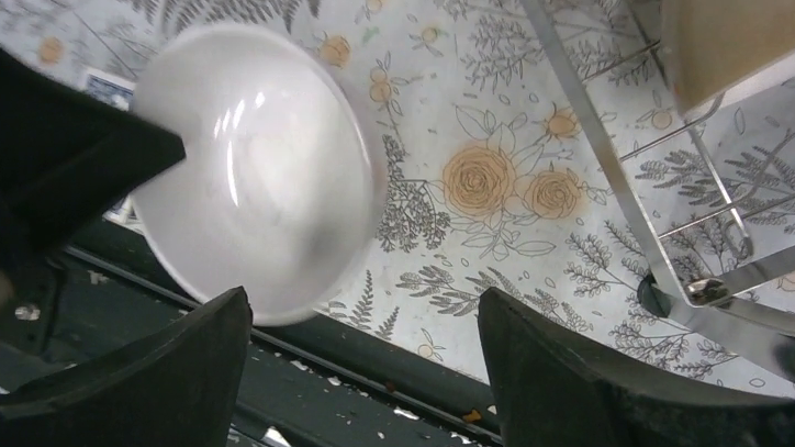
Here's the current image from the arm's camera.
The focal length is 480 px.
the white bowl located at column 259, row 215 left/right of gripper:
left
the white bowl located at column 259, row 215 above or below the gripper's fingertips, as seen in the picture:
above
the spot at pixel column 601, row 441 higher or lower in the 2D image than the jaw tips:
lower
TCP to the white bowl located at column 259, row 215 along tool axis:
6.6 centimeters
